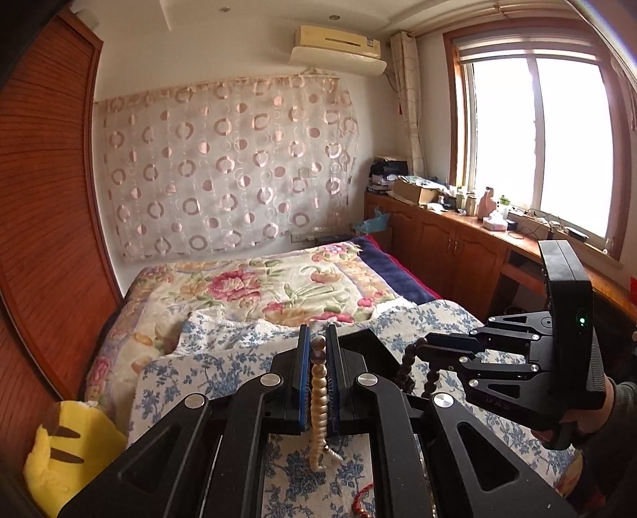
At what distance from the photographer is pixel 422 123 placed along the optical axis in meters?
1.84

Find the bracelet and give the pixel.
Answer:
[408,367]

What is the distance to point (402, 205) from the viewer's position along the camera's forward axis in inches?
73.28

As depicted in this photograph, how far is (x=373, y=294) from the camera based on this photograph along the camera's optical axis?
1.09 metres

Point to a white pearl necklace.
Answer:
[319, 395]

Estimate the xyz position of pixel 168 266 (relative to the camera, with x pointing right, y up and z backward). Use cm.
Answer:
(-87.5, 2.7, -124.5)

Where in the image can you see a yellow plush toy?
(68, 450)

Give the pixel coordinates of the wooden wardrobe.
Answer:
(48,199)

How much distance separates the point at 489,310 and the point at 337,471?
1.47 m

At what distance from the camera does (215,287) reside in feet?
3.80

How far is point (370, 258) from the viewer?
142.8 centimetres

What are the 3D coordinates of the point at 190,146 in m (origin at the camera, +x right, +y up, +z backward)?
(-1.023, 1.000, -1.587)

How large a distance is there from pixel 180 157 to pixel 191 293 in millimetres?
1232

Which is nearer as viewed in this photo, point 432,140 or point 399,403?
point 399,403

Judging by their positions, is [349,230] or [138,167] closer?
[138,167]

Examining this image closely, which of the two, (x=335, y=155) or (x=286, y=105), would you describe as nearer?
(x=286, y=105)

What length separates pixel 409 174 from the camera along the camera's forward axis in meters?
2.04

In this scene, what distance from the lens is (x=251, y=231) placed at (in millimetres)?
2091

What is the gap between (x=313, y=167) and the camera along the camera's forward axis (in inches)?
79.86

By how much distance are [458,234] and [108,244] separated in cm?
279.2

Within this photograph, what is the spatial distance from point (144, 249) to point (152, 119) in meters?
1.12
